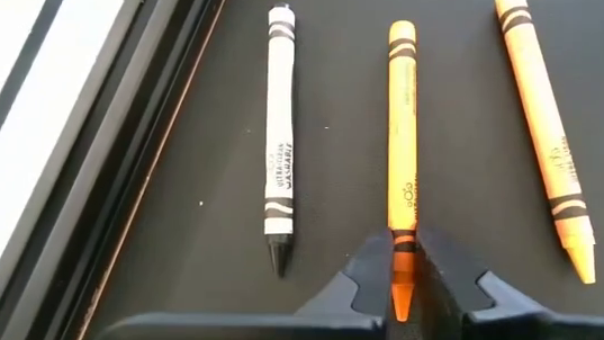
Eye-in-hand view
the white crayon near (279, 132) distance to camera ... 11.4 cm.
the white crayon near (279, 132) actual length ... 9.0 cm.
